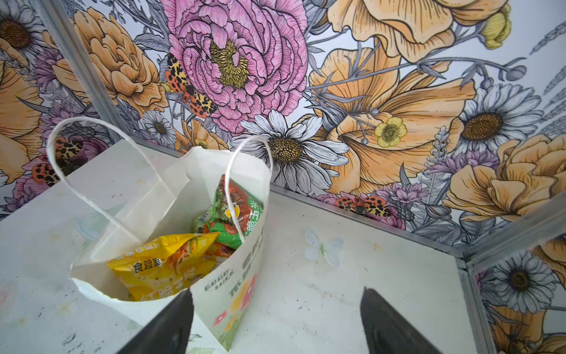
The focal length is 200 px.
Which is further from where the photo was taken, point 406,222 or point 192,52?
point 406,222

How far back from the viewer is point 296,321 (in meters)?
0.402

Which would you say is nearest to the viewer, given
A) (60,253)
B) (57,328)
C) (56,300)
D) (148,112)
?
(57,328)

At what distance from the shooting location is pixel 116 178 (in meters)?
0.600

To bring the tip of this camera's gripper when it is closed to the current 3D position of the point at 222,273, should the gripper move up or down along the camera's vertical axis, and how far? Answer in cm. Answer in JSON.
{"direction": "down", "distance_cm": 3.2}

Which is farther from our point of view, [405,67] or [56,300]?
[56,300]

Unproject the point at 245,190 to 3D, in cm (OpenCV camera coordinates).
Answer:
(-5.7, 0.5, 35.4)

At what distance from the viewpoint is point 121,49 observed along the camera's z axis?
523mm

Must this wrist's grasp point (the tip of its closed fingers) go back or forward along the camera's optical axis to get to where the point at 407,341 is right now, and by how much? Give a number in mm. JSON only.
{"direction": "back", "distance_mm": 32}

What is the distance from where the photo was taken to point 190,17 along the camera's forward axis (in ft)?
1.345

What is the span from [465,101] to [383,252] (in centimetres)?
34.6

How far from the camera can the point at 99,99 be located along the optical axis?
64.2 cm

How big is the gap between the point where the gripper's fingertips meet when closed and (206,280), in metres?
0.123

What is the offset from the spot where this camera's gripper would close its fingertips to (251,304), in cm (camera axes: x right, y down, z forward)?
(-5.2, 17.7, 32.0)

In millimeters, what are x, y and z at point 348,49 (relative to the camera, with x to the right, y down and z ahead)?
(126, -230, 350)

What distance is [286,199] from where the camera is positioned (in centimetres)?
59.6

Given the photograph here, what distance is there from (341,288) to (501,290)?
38.1cm

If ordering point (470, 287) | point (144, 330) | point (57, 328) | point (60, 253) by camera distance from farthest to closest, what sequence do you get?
1. point (470, 287)
2. point (60, 253)
3. point (57, 328)
4. point (144, 330)

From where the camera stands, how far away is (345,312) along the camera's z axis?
41.9 cm

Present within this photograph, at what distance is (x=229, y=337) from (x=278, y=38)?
20.18 inches

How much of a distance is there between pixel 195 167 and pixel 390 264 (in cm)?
49.6

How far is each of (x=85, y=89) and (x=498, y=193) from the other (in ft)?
3.700

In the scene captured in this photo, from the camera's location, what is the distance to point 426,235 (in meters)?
0.565

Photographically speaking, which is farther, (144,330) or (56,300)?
(56,300)

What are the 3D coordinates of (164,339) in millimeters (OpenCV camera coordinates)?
(-39, 50, 69)

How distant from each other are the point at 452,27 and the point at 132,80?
0.744 metres

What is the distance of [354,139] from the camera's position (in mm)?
454
